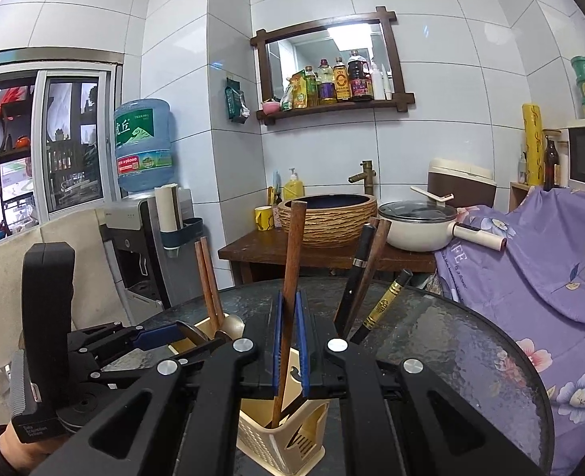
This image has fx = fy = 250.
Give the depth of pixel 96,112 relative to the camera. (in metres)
Looks like 0.808 m.

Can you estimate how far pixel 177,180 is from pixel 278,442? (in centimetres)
About 111.5 cm apart.

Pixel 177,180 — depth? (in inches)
About 40.4 in.

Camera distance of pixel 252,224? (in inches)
It's 47.2 in away.

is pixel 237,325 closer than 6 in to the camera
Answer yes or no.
No.

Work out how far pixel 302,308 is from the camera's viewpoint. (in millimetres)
That's 109 mm.

